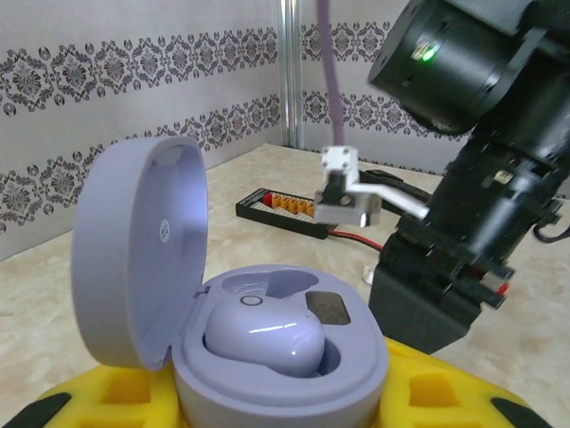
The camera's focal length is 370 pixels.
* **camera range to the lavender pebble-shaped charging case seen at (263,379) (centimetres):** 6
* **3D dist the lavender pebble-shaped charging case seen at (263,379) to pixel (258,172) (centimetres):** 65
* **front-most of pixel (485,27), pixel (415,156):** pixel (485,27)
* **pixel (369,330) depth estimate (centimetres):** 7
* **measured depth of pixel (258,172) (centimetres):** 69
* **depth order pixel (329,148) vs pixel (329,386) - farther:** pixel (329,148)
